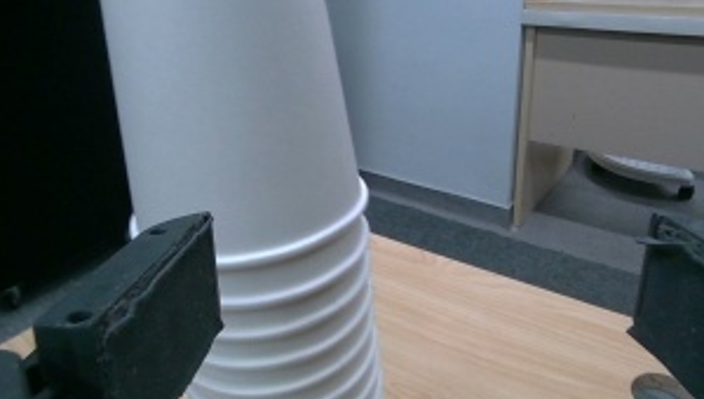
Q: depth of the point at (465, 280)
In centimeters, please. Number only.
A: 55.2
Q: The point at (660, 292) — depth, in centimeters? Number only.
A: 8.3
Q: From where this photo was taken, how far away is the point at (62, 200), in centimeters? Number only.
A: 146.7
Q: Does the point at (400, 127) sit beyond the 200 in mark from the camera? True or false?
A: false
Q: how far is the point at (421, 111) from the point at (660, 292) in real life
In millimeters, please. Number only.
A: 1716
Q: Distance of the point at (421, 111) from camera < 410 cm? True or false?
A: true
